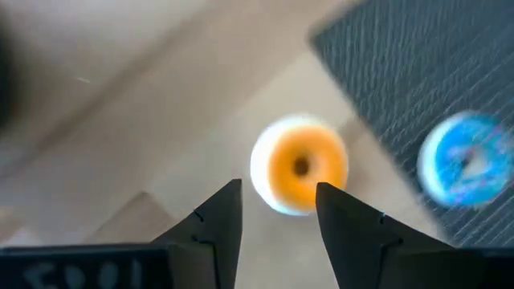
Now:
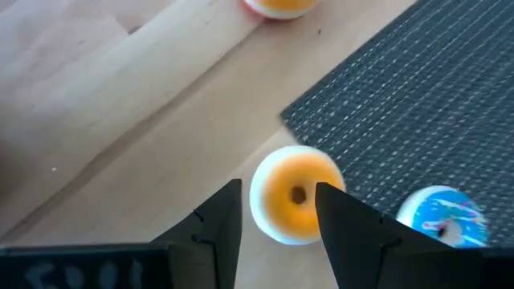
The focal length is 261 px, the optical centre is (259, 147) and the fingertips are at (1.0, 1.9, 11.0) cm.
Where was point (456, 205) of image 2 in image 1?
[481, 134]
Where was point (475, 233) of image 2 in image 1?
[501, 160]
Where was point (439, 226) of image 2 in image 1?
[463, 157]
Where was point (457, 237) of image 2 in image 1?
[483, 163]
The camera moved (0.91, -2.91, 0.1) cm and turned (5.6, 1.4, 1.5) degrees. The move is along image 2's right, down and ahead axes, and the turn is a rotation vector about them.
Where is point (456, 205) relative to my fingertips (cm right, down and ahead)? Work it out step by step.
Match in image 1: (481, 134)
Lens distortion: small
Corrected for the turn = (481, 134) rotated by (-5.6, -1.4, -1.5) degrees = (470, 154)
Shift in y = 154 - 205 = -51 px
Pixels from centre = 154 - 147 = 7 px
Depth = (focal length * move down - pixels from centre * move ahead) / shift = (261 * (-2.91) - 7 * 0.1) / (-51) = (-759.51 - 0.7) / (-51) = -760.21 / (-51) = 14.9 cm
Right of the camera ~ 11.4 cm
Down from the camera ~ 3.4 cm
From the fingertips = (right, down, depth) - fingertips = (11.4, 3.4, 14.9) - (1.0, 1.9, 11.0) = (10.4, 1.5, 3.9) cm
If I closed now, would that point be between the fingertips? no
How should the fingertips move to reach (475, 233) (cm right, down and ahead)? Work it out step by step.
Match in image 1: (501, 160)
Lens distortion: small
Corrected for the turn = (501, 160) rotated by (-5.6, -1.4, -1.5) degrees = (492, 179)
Shift in y = 179 - 233 = -54 px
Pixels from centre = 179 - 147 = 32 px
Depth = (focal length * move down - pixels from centre * move ahead) / shift = (261 * (-2.91) - 32 * 0.1) / (-54) = (-759.51 - 3.2) / (-54) = -762.71 / (-54) = 14.1 cm
Right of the camera ~ 11.9 cm
Down from the camera ~ 4.7 cm
From the fingertips = (right, down, depth) - fingertips = (11.9, 4.7, 14.1) - (1.0, 1.9, 11.0) = (10.9, 2.8, 3.1) cm
If I closed now, would that point be between the fingertips? no
